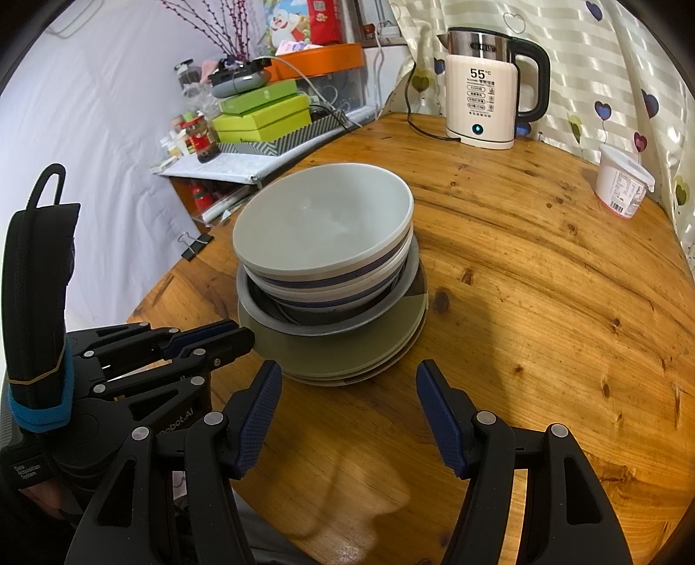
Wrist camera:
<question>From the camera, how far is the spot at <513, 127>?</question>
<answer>From where the picture was taken, the spot at <513, 127> is about 0.361 metres away.</answer>
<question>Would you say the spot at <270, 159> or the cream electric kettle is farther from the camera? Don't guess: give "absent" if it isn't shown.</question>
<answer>Seen from the camera, of the spot at <270, 159> and the cream electric kettle the further one is the spot at <270, 159>.</answer>
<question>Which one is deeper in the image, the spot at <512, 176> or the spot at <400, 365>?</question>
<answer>Between the spot at <400, 365> and the spot at <512, 176>, the object deeper in the scene is the spot at <512, 176>.</answer>
